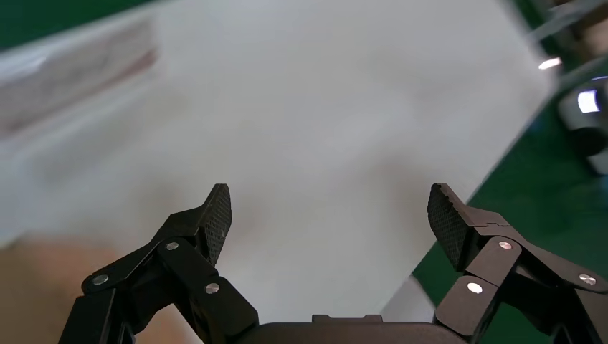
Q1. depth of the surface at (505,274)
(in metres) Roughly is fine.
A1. 0.09 metres

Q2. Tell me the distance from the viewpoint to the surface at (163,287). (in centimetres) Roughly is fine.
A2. 10 centimetres

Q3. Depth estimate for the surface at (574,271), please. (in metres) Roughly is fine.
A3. 0.09 metres

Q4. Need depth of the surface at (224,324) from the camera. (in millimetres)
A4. 75 millimetres

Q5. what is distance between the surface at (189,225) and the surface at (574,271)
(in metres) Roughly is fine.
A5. 0.13 metres

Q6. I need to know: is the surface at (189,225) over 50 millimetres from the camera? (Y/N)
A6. Y

